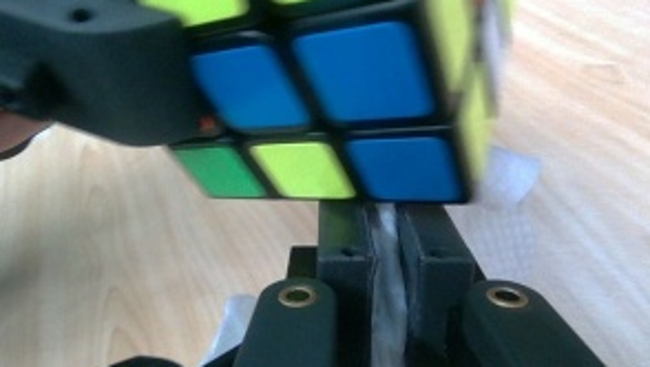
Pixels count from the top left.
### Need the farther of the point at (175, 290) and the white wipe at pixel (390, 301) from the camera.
point at (175, 290)

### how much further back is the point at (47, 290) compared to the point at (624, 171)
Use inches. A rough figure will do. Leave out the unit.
3

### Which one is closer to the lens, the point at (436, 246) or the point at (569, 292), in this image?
point at (436, 246)

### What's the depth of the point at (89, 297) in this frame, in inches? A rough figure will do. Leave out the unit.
11

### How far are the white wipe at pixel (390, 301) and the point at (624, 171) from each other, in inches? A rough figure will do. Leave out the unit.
6

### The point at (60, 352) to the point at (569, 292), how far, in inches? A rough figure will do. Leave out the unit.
10

